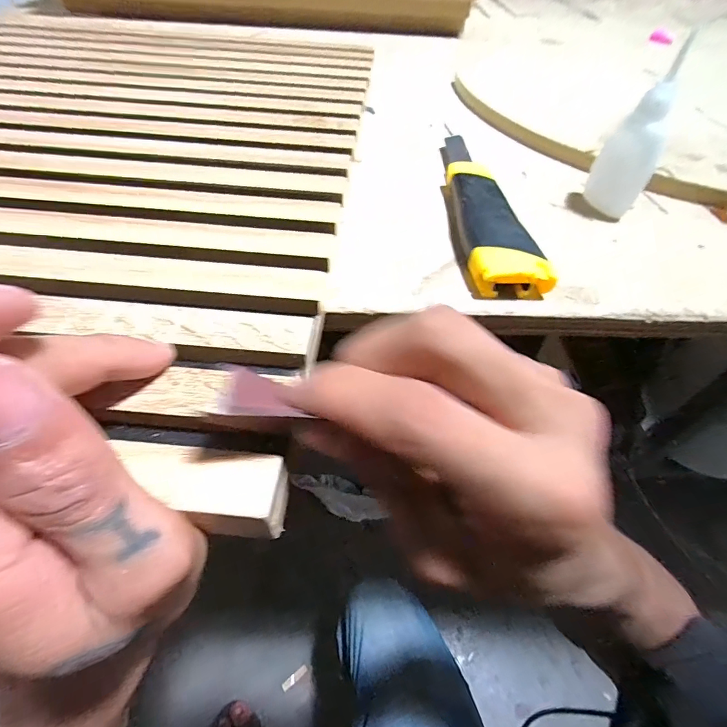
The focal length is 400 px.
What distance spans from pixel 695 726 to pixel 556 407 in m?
0.261

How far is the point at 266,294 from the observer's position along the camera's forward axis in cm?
17.4

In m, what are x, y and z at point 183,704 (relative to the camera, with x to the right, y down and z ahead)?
(-0.329, 0.625, 0.726)

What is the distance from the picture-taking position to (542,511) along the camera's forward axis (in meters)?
0.095

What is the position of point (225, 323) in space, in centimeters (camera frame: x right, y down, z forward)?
(-5.7, -1.6, 16.3)

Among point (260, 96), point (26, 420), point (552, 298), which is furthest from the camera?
point (260, 96)

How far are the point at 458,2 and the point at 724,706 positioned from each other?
2.478 feet

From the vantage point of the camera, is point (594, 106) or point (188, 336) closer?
point (188, 336)

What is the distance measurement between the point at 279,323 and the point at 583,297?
160mm

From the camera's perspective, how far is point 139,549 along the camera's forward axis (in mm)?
96

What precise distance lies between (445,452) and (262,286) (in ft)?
0.384

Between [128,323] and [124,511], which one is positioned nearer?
[124,511]

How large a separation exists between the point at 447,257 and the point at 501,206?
47 mm

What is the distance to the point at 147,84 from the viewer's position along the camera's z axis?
0.307 metres

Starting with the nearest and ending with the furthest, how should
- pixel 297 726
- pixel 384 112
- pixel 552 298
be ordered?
pixel 552 298
pixel 384 112
pixel 297 726

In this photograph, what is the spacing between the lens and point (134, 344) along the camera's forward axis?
0.131m

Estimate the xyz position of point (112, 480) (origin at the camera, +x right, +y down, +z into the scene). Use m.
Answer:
(-0.060, 0.028, 0.095)

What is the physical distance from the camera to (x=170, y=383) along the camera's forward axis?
0.471 ft

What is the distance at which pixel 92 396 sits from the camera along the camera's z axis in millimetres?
141

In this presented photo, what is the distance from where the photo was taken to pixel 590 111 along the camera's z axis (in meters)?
0.349

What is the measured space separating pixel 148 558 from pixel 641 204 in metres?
0.351

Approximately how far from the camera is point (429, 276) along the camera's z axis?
0.221m

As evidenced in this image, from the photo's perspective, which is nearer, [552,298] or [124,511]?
[124,511]
